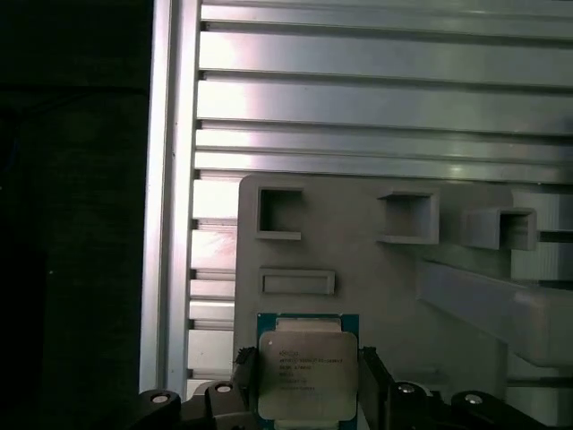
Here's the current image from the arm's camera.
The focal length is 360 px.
Q: Camera distance of the spot at pixel (254, 365)?
(A) 146 millimeters (B) 221 millimeters
A: (A)
Q: In terms of distance to the camera, which is greater: the spot at pixel (44, 18) or the spot at pixel (362, 207)?
(A) the spot at pixel (362, 207) (B) the spot at pixel (44, 18)
A: (B)
Q: Judging by depth only, is the spot at pixel (155, 233) nearer to the viewer than the spot at pixel (140, 15)?
(A) Yes (B) No
A: (A)
